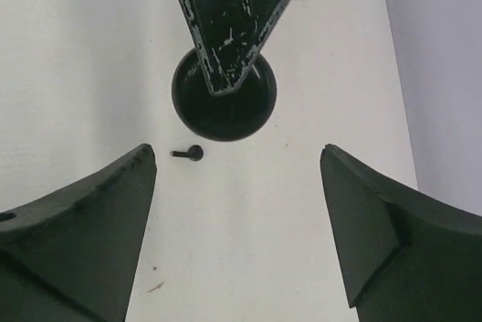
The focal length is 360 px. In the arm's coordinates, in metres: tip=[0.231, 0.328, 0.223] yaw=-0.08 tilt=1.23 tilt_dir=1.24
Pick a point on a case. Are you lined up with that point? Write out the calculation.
Case: pixel (239, 112)
Spot straight below the gripper: (108, 180)
Error right in the image ≈ 0.005 m
Error up in the image ≈ 0.020 m
Image right, in the arm's axes = (cos(yaw), sin(yaw)) = (cos(-0.08), sin(-0.08)) = (0.997, -0.080)
Image up, in the arm's axes = (-sin(yaw), cos(yaw)) = (0.080, 0.997)
Move = error right × image right + error up × image up = 0.005 × (0.997, -0.080) + 0.020 × (0.080, 0.997) = (0.007, 0.020) m
Target = tip + move = (0.231, 0.328) + (0.007, 0.020) = (0.238, 0.348) m
Distance to move = √(0.007² + 0.020²) = 0.021 m
Lined up (within 0.02 m)? 0.021 ≥ 0.02, so no
